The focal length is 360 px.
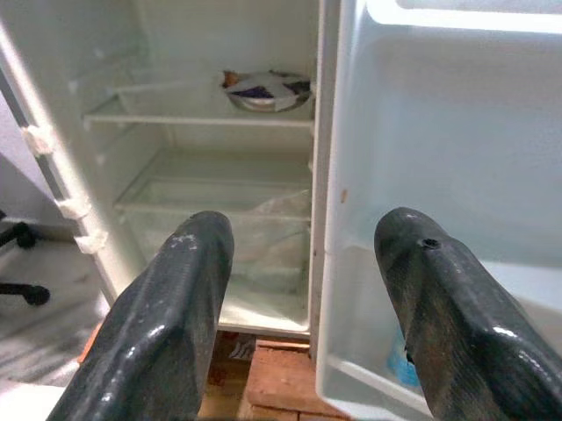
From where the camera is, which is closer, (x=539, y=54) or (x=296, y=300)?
(x=539, y=54)

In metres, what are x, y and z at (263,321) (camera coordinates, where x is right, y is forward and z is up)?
(-0.040, 0.729, -0.228)

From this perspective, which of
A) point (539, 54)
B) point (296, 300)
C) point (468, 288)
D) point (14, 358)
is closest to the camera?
point (468, 288)

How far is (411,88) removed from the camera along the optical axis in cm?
28.9

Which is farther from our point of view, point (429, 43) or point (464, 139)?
point (464, 139)

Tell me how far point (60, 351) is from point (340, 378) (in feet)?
2.61

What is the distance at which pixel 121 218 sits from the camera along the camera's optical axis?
26.78 inches

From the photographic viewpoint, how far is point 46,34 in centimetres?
49.9

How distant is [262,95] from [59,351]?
2.856ft

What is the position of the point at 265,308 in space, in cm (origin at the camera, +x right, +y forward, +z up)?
(-3.7, 74.9, -20.7)

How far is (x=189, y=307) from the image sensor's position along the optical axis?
0.06 metres

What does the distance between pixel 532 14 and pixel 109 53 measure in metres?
0.64

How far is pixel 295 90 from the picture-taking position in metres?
0.56

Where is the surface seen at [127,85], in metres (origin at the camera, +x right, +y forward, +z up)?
(-0.239, 0.546, 0.191)

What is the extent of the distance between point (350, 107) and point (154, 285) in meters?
0.25

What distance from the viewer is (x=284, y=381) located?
690mm

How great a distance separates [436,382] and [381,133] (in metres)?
0.28

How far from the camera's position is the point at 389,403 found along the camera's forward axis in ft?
1.69

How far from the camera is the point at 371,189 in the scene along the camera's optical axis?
0.36 m

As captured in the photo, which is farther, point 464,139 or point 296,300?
point 296,300

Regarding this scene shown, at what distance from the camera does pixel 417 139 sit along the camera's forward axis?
1.058 feet

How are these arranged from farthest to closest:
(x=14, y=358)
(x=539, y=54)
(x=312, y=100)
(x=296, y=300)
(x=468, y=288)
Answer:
(x=14, y=358) → (x=296, y=300) → (x=312, y=100) → (x=539, y=54) → (x=468, y=288)

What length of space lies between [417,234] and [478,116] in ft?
0.82
